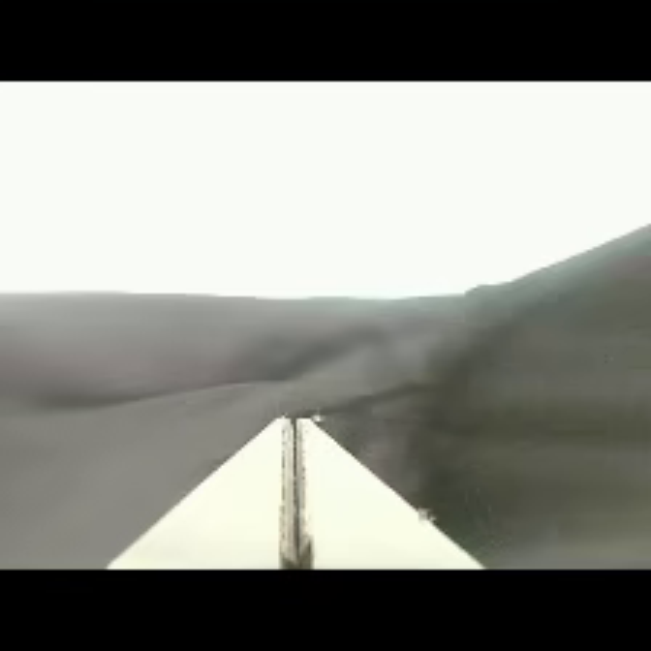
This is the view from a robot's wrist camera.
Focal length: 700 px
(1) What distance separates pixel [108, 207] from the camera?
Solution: approx. 0.304 m
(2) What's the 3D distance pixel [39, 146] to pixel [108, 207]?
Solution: approx. 0.039 m
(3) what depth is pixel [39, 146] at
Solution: approx. 0.278 m
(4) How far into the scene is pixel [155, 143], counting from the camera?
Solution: approx. 0.312 m
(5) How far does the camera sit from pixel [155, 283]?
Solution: approx. 0.325 m
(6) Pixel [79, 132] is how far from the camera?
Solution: approx. 0.287 m
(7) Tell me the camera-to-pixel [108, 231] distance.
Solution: approx. 0.306 m
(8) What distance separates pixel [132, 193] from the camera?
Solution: approx. 0.310 m
